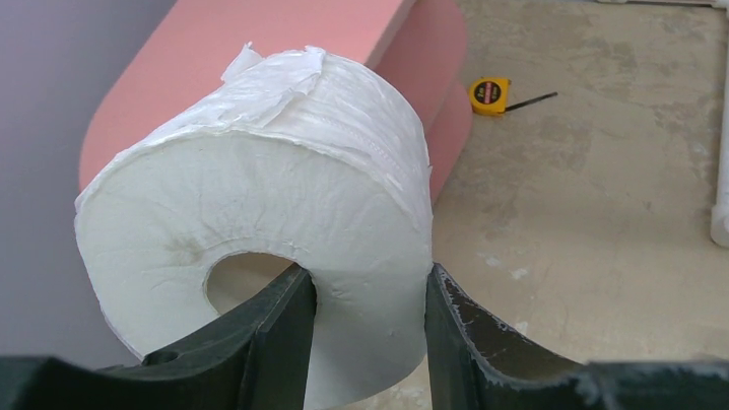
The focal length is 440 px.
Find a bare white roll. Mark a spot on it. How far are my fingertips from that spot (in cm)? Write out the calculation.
Where the fingertips would meet: pixel (371, 267), depth ≈ 14.8 cm
Bare white roll: pixel (281, 173), depth ≈ 11.3 cm
Ahead = object depth - fingertip depth = 11.3 - 14.8 = -3.5 cm
Right of the fingertips ≈ -2.2 cm
Down from the fingertips ≈ -3.0 cm
Straight-line distance = √(ahead² + right² + down²) = √((-3.5)² + (-2.2)² + (-3.0)²) = 5.1 cm
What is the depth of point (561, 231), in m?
0.587
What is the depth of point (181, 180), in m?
0.114
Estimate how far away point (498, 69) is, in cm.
69.0
